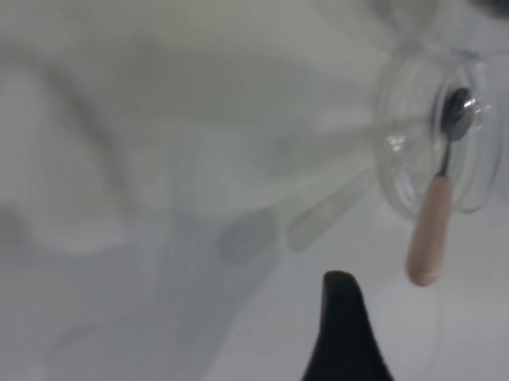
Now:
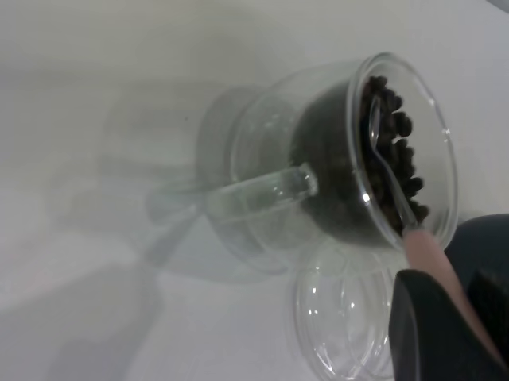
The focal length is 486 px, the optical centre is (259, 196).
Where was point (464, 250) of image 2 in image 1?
out of view
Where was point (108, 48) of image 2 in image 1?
out of view
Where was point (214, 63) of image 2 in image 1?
out of view
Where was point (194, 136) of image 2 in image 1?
out of view
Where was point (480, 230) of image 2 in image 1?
out of view
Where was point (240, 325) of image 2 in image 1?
[342, 88]
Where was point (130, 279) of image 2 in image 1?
out of view
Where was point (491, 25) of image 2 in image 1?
out of view
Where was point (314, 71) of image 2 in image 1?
out of view
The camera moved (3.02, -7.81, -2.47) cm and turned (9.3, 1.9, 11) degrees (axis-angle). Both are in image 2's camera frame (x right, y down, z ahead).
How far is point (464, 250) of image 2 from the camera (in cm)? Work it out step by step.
Same point in image 1: out of view, so can't triangulate
Estimated depth ~ 36.3 cm
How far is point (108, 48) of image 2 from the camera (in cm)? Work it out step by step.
Same point in image 1: out of view, so can't triangulate
Estimated depth ~ 20.7 cm
